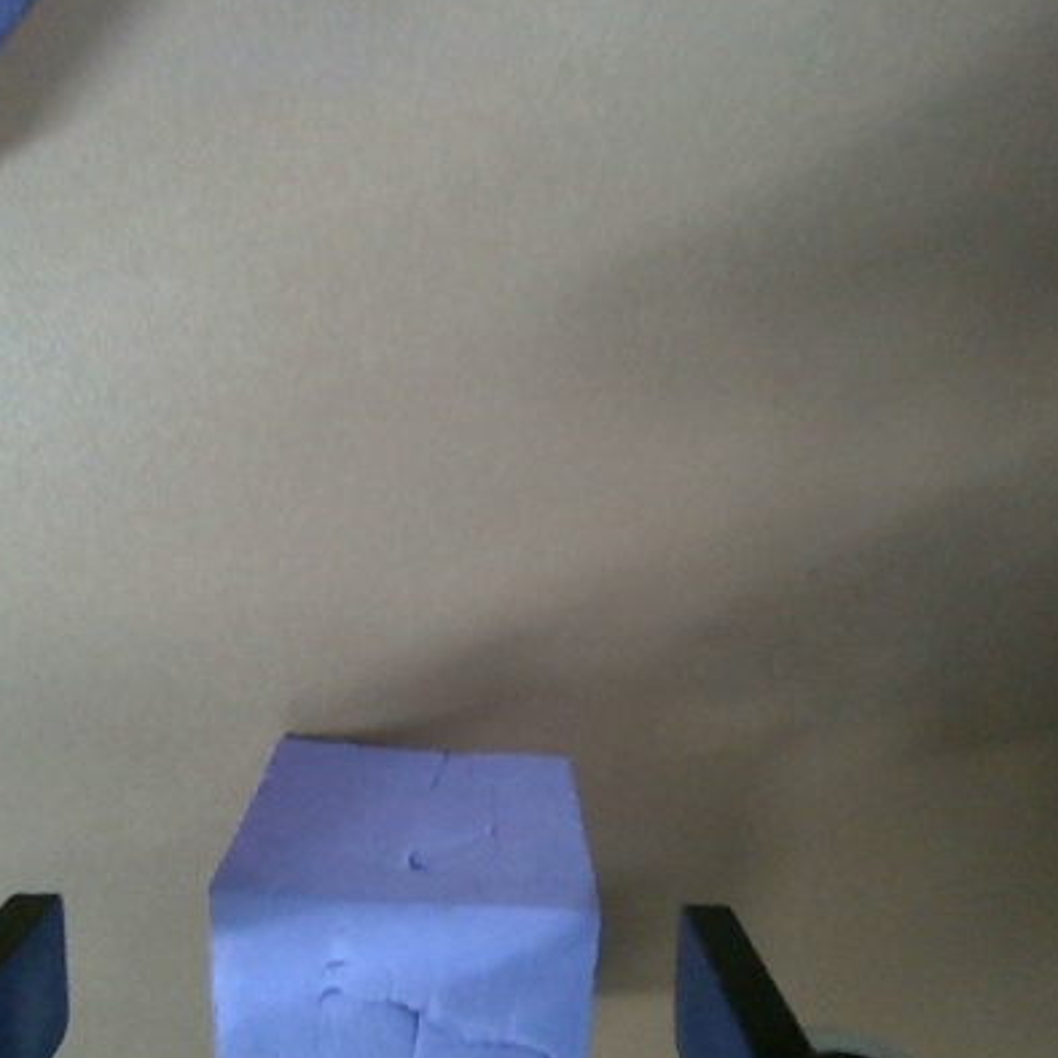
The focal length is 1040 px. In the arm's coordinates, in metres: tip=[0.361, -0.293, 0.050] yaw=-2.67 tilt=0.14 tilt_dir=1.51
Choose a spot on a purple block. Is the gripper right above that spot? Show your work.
Purple block: at (412, 981)
Spot straight below the gripper: (372, 955)
Error right in the picture: about 0.006 m
Error up in the picture: about -0.004 m
Picture right, in the arm's axes = (cos(yaw), sin(yaw)) = (cos(-2.67), sin(-2.67)) = (-0.891, -0.454)
Picture up, in the arm's axes = (-sin(yaw), cos(yaw)) = (0.454, -0.891)
Move = error right * picture right + error up * picture up = 0.006 * (-0.891, -0.454) + (-0.004) * (0.454, -0.891) = (-0.007, 0.001) m
New position = tip + move = (0.361, -0.293) + (-0.007, 0.001) = (0.354, -0.292) m
Distance to move = sqrt((-0.007)^2 + 0.001^2) = 0.007 m
Lined up (within 0.02 m)? 0.007 < 0.02, so yes
